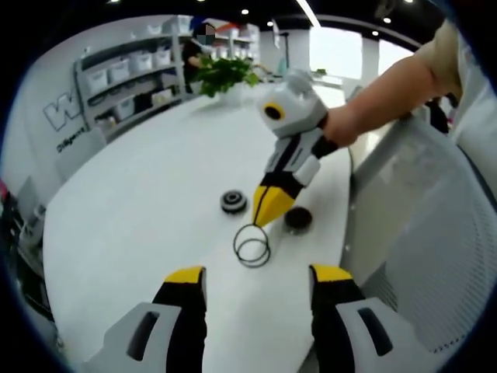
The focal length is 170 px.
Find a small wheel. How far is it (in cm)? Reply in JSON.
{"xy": [234, 201], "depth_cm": 25.7}
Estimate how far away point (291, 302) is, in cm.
15.8
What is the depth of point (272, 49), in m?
3.433
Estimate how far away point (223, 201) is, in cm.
25.9
